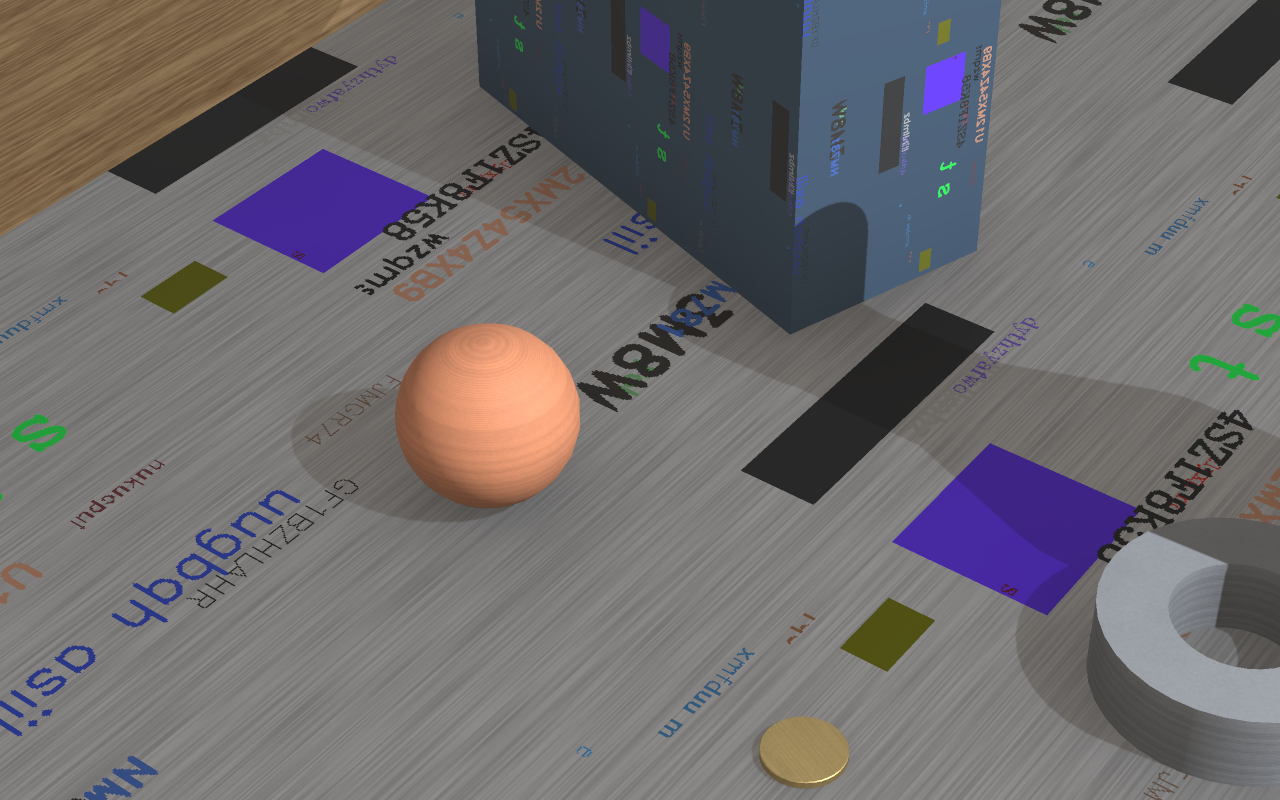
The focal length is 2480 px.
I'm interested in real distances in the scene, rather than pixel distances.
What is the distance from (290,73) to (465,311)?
0.131 m

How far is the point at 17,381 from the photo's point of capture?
0.619 metres

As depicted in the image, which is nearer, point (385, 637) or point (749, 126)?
point (385, 637)

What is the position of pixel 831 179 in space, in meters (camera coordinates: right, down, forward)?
(0.047, -0.054, 0.609)

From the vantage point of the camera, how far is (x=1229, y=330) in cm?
63.3

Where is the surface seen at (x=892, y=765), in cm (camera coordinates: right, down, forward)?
(5.3, 7.6, 51.7)

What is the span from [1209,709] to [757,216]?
18.3 centimetres

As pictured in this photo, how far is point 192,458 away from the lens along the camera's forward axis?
595mm

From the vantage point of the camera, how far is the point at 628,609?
554 mm

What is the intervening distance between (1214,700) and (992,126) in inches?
9.71

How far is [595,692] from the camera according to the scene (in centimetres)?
53.4

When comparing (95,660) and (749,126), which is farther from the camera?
(749,126)

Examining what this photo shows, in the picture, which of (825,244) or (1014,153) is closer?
(825,244)

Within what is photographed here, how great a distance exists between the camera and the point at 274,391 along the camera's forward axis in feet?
2.019

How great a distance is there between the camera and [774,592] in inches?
21.97

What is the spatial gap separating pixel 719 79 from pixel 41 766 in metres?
0.233

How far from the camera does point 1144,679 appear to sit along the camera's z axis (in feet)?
1.673
